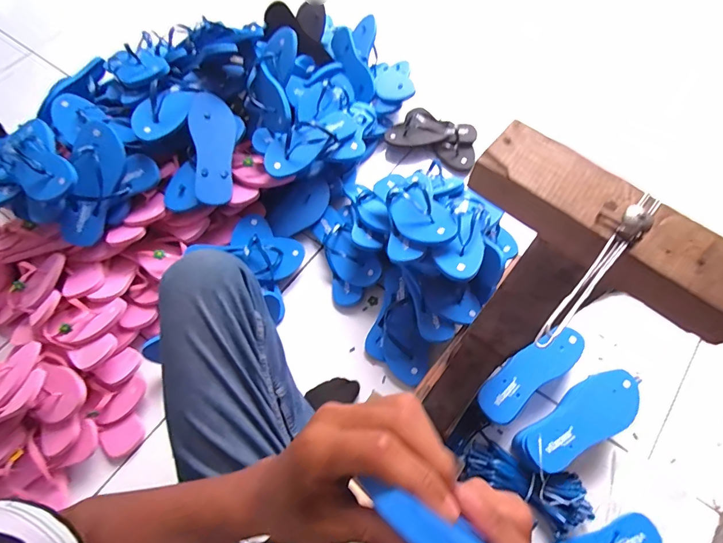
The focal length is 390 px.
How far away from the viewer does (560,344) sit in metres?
0.701

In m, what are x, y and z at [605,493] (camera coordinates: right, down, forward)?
(0.440, 0.399, 0.650)

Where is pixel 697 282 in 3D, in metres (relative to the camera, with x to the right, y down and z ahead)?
(0.221, 0.007, 0.239)

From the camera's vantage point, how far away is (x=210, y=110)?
0.813 meters

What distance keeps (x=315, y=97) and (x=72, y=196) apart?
1.789 ft

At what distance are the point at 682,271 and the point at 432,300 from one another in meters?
0.515

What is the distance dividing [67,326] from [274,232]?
0.425m

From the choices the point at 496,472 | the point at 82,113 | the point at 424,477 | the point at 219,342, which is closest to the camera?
the point at 424,477

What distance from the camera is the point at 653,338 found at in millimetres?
763

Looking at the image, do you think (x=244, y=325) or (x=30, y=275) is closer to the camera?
(x=244, y=325)

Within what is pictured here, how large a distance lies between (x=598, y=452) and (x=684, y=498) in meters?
0.147

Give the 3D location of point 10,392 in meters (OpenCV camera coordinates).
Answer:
(-0.587, 0.204, 0.677)

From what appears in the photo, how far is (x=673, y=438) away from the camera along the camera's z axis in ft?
2.236

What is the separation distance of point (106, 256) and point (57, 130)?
0.905 ft

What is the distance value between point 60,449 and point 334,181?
73.2cm

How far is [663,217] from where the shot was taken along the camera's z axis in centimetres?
26.0

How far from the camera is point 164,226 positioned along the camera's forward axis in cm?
82.2

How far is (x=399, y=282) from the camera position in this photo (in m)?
0.798

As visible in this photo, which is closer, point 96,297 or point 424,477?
point 424,477

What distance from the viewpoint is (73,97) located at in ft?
2.714

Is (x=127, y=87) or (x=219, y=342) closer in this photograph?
(x=219, y=342)

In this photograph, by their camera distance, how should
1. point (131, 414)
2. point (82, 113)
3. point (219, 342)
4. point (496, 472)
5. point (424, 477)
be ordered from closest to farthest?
1. point (424, 477)
2. point (219, 342)
3. point (496, 472)
4. point (131, 414)
5. point (82, 113)

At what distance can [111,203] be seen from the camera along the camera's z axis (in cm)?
78.8
